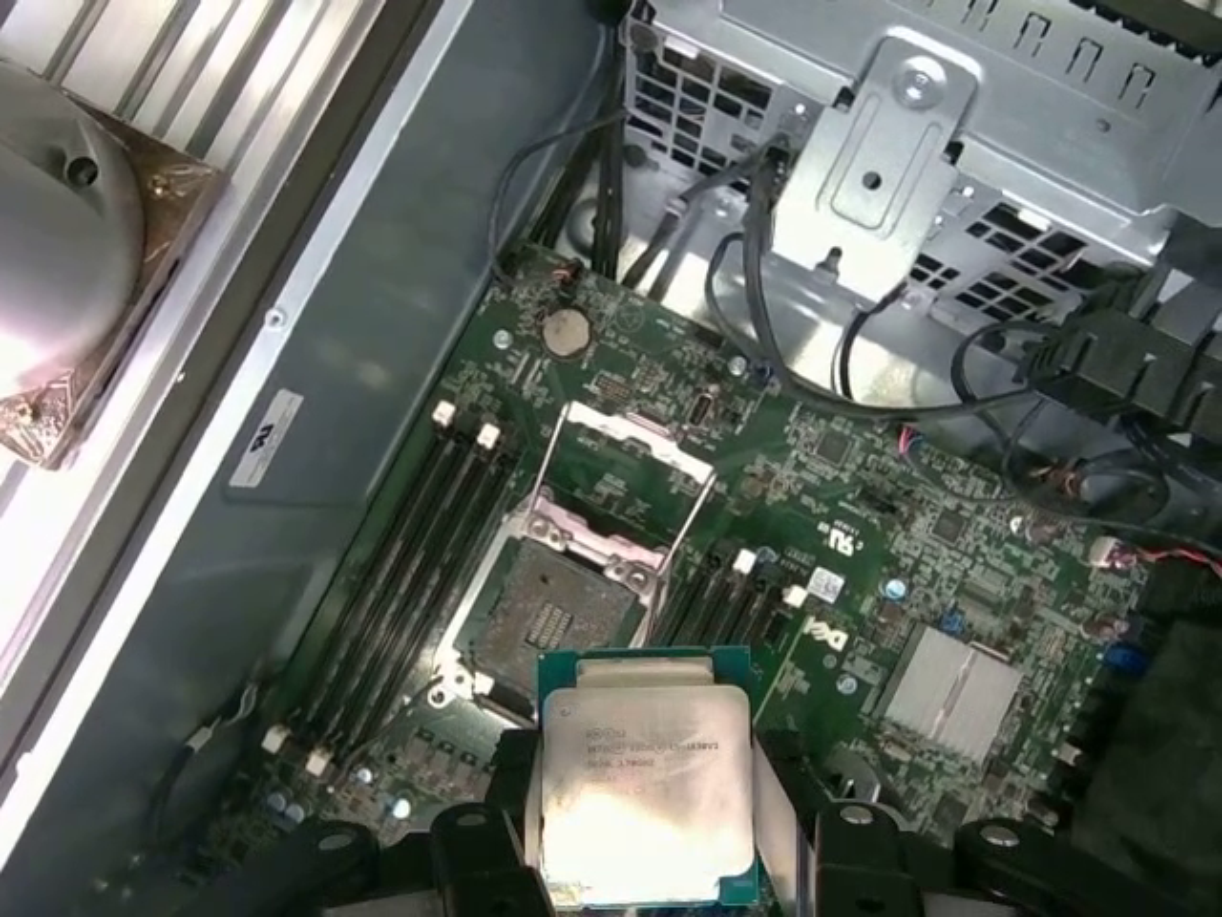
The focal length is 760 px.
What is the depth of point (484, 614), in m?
0.316
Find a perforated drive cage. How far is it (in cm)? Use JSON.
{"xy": [995, 262], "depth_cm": 28.8}
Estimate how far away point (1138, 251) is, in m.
0.244
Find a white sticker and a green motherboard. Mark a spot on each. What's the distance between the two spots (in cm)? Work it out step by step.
White sticker: at (270, 434), depth ≈ 21.4 cm
Green motherboard: at (892, 593), depth ≈ 30.9 cm
Gap across the image ≈ 22.1 cm
Depth gap = 30.9 − 21.4 = 9.5 cm
Distance = √(gap across the image² + depth gap²) = √(22.1² + 9.5²) = 24.1 cm
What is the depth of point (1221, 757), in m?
0.243
